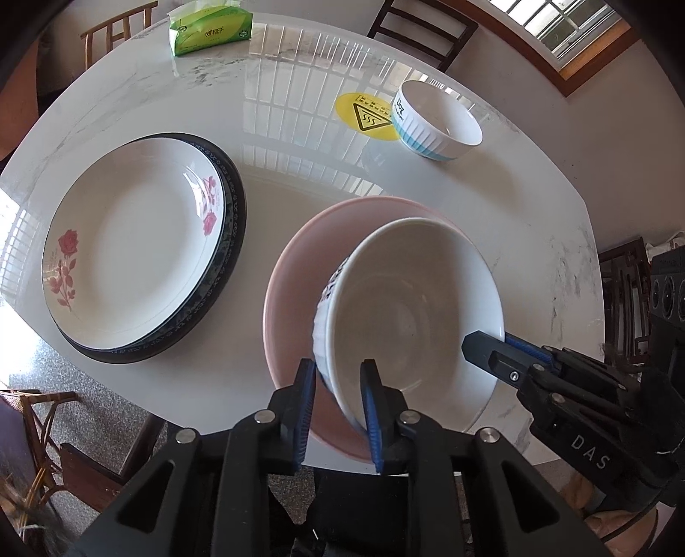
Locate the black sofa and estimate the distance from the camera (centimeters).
This photo doesn't show any black sofa.
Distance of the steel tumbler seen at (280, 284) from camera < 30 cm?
I can't answer that: there isn't a steel tumbler in the photo.
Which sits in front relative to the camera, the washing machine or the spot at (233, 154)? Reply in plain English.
I don't see the washing machine anywhere in the frame.
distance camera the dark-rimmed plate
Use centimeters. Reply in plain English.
I'd estimate 15.7 cm.
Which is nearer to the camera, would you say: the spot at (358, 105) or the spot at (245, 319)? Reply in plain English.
It's the spot at (245, 319).
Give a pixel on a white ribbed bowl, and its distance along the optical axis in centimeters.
(410, 309), 16.3 cm
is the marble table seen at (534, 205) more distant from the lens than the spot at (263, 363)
yes
